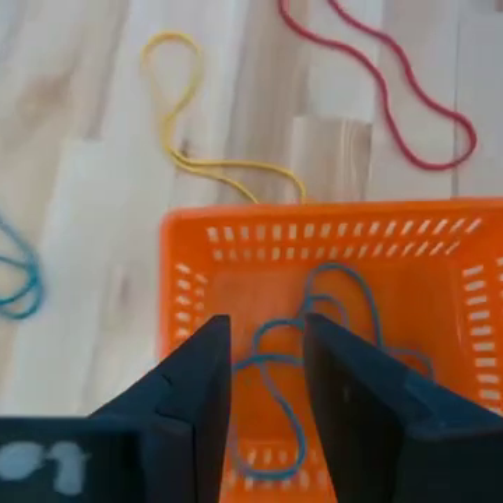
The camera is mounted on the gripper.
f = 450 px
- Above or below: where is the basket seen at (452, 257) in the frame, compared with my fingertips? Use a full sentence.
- The basket seen at (452, 257) appears above the fingertips in the frame.
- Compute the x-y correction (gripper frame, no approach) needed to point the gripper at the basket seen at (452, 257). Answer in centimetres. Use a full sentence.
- To line the gripper up with the basket seen at (452, 257) in its own frame, it should move 10.0 centimetres right and 2.2 centimetres down.
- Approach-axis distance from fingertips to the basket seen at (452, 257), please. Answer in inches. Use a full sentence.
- For the fingertips to be even with the basket seen at (452, 257), the arm must advance 4.5 inches.
